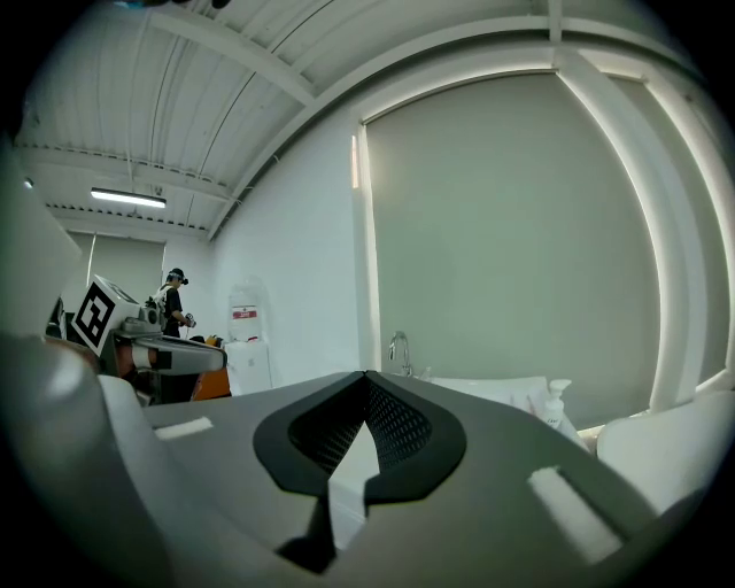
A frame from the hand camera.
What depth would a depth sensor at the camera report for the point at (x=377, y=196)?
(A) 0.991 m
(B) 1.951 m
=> (A) 0.991 m
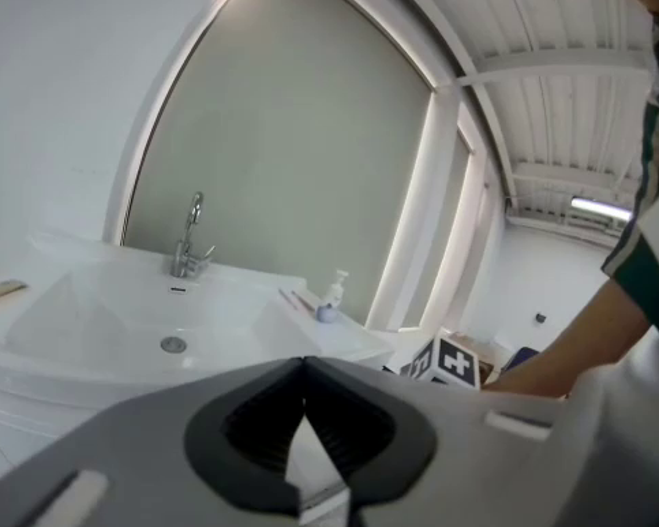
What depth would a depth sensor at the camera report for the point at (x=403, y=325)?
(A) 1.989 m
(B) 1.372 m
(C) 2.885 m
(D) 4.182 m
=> (A) 1.989 m
